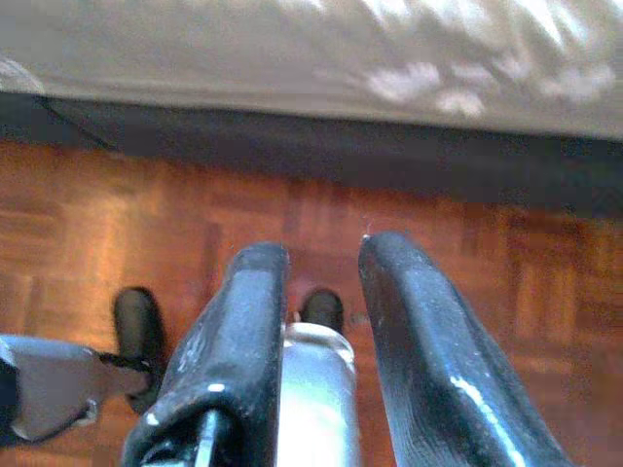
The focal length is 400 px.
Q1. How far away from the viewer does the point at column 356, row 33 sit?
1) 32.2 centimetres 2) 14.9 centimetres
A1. 1) 32.2 centimetres

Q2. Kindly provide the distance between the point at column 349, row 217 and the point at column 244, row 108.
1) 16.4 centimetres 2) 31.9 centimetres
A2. 2) 31.9 centimetres

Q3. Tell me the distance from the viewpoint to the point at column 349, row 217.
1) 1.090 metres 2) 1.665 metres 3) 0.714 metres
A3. 3) 0.714 metres

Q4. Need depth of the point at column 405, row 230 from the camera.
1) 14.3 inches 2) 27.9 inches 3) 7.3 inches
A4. 2) 27.9 inches

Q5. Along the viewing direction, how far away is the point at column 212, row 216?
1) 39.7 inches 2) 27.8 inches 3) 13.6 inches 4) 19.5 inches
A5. 2) 27.8 inches

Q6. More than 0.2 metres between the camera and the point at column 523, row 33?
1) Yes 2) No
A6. 1) Yes

